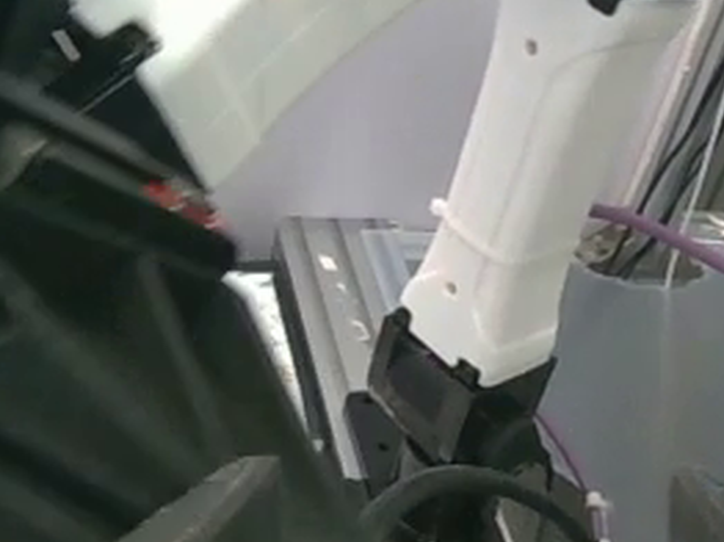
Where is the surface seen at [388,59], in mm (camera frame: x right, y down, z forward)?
(20, -146, 770)

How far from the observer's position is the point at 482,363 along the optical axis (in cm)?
49.1

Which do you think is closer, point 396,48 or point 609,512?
point 609,512

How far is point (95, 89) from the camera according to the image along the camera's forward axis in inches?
10.51

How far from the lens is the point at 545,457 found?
55.1cm

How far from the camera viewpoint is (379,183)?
2.752 feet

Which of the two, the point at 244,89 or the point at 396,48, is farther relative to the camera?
the point at 396,48

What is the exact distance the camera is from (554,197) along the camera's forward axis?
44.9cm

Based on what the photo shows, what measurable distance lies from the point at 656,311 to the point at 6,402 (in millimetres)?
739

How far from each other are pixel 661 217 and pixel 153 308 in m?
0.698

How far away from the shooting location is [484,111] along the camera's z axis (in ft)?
1.474

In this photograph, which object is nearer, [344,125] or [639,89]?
[639,89]

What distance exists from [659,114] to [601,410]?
223 millimetres

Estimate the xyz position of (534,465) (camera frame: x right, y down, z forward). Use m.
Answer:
(0.090, 0.101, 0.550)

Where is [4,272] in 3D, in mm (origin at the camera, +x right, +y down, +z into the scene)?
(-49, 0, 155)

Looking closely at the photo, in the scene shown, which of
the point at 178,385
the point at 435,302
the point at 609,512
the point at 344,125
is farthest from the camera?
the point at 344,125

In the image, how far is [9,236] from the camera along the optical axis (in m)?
0.171

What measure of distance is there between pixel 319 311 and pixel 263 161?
12.0 cm

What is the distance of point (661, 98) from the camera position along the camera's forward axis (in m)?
0.777

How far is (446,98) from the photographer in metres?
0.803

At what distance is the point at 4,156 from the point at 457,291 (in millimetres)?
325

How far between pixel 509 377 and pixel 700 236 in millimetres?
501

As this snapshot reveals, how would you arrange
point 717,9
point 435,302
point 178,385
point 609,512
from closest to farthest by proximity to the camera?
point 178,385, point 435,302, point 609,512, point 717,9
